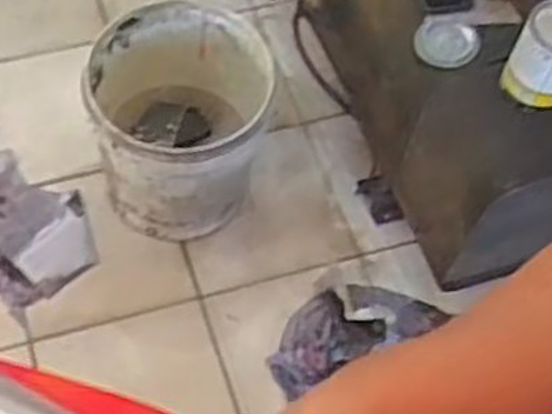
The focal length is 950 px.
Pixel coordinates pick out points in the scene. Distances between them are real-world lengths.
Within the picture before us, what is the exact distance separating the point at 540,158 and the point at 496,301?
3.194ft

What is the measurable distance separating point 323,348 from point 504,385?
1108mm

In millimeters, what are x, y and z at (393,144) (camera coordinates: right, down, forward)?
(194, -103, 1607)

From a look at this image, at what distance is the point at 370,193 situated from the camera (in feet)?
5.664

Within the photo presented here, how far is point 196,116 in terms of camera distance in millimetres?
1644

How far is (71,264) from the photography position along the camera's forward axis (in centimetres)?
158.9

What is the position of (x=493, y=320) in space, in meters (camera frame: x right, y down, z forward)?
(0.097, 0.051, 0.431)

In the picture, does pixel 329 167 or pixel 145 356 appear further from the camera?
pixel 329 167

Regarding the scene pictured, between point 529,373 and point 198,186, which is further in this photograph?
point 198,186

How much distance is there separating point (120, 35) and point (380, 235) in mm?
580

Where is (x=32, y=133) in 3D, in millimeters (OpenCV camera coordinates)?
(-456, -139, 1747)

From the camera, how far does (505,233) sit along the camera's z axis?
4.872 ft

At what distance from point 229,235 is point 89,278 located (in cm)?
25.8

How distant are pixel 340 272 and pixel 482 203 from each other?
33.8 cm

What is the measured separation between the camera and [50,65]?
1.863 metres

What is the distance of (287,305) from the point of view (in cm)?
161.3

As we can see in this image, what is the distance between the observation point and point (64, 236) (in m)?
1.612

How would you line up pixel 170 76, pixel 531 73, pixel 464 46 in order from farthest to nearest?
pixel 170 76 > pixel 464 46 > pixel 531 73

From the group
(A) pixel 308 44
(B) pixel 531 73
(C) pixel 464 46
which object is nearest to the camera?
(B) pixel 531 73

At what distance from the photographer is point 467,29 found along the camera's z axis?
4.895ft

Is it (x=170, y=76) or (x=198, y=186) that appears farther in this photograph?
(x=170, y=76)

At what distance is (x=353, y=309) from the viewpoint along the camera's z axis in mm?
1535

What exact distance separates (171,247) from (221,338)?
0.186 metres
